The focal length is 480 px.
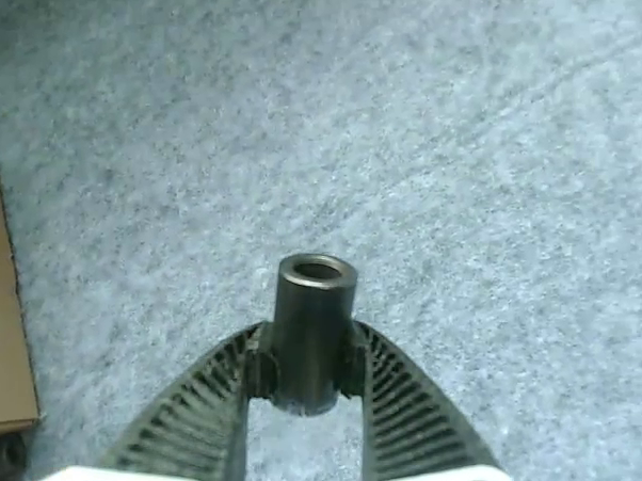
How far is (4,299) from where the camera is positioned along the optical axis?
0.756 feet

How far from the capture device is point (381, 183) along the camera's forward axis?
0.209 meters

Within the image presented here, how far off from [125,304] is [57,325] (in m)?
0.038

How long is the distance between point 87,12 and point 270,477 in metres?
0.273

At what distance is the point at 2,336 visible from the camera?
0.713ft

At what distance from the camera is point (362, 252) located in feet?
0.666

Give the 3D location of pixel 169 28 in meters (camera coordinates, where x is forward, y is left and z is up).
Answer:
(0.266, 0.083, 0.116)

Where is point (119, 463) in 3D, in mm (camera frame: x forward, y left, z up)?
(77, 32, -35)

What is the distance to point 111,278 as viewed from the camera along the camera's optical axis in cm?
23.3

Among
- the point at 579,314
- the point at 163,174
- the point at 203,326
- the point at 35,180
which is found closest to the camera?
the point at 579,314

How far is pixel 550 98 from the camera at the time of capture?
0.199 metres

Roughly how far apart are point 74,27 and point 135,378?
20.8 cm

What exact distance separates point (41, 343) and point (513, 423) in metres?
0.213

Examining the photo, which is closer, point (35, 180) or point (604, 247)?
point (604, 247)

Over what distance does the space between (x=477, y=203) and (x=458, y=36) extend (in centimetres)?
8.0

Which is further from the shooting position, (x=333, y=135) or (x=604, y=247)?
(x=333, y=135)

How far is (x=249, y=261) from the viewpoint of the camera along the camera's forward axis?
0.216 m

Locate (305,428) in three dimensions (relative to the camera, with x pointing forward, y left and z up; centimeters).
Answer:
(19.0, 0.6, -7.4)

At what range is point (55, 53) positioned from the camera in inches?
11.20

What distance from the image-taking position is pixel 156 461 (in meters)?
0.078

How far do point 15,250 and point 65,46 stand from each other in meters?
0.122

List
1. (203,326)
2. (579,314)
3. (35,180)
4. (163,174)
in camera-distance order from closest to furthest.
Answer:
1. (579,314)
2. (203,326)
3. (163,174)
4. (35,180)

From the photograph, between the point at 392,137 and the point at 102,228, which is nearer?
the point at 392,137
